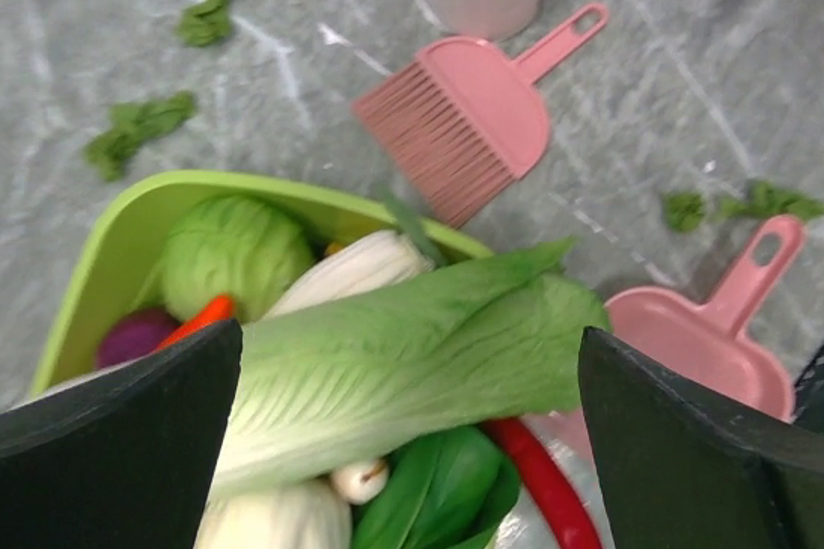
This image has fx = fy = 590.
The pink dustpan at pixel <699, 340>: which way does the lime-green tray at pixel <121, 251> have to move to get there, right or left?
[A] left [B] right
=> B
To drag the lime-green tray at pixel <121, 251> across to the pink dustpan at pixel <699, 340>, does it go up or down in the image?
[A] up [B] down
=> B
